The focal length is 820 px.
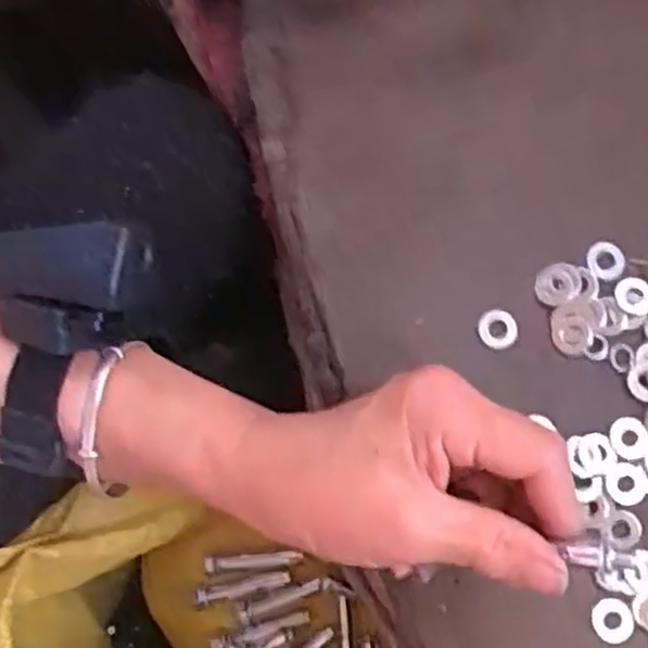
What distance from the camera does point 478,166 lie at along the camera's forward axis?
0.368 meters

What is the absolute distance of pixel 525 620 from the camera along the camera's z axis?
1.078 feet

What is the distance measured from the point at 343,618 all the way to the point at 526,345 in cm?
20.9

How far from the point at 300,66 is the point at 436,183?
7.9 cm

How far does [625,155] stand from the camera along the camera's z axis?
367mm

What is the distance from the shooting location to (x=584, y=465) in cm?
33.5

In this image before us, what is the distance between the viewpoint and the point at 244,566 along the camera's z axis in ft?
1.524

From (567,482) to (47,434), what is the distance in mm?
189

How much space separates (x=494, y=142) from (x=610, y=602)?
0.206 metres

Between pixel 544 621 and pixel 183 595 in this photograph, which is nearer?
pixel 544 621

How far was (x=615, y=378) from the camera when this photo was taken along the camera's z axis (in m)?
0.344

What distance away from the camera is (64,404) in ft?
1.009

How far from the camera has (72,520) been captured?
437 mm

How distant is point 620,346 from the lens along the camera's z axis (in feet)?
1.139

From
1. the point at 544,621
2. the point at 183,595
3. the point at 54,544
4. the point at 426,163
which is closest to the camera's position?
the point at 544,621

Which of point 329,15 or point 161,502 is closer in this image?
point 329,15

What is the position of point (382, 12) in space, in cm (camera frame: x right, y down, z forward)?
(2.7, -13.9, 37.9)

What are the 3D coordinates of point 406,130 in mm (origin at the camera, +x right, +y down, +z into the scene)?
(37, -85, 371)

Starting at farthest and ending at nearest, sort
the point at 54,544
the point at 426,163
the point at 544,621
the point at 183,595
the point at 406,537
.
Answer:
the point at 183,595 → the point at 54,544 → the point at 426,163 → the point at 544,621 → the point at 406,537

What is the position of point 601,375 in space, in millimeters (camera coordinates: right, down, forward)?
(120, 22, 345)

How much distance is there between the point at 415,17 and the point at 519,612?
267 millimetres

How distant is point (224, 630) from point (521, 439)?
0.867 feet

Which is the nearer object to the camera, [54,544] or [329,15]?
[329,15]
